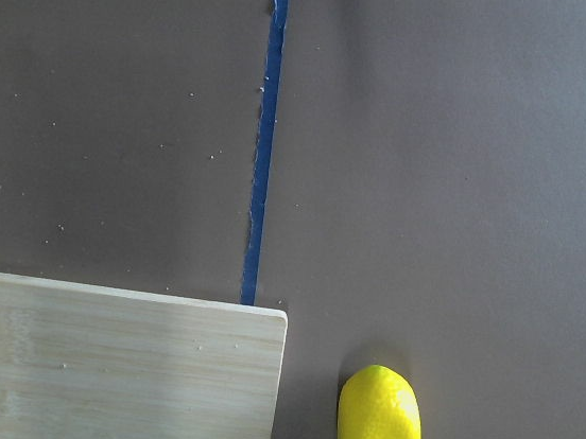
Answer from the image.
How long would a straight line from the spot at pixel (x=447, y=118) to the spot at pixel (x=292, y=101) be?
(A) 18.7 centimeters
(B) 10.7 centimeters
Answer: (B)
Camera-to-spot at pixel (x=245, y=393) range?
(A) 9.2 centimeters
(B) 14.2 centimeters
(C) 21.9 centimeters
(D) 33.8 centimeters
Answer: (D)
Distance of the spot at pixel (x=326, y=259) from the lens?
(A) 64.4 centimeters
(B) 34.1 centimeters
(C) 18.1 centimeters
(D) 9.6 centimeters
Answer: (B)
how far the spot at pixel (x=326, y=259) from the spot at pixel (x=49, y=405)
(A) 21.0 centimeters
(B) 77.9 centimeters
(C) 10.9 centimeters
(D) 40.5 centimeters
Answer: (A)
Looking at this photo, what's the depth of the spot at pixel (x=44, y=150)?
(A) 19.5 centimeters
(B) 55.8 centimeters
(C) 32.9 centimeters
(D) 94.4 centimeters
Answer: (C)
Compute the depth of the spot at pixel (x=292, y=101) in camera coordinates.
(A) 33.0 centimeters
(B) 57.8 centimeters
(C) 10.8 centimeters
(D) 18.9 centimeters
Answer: (A)
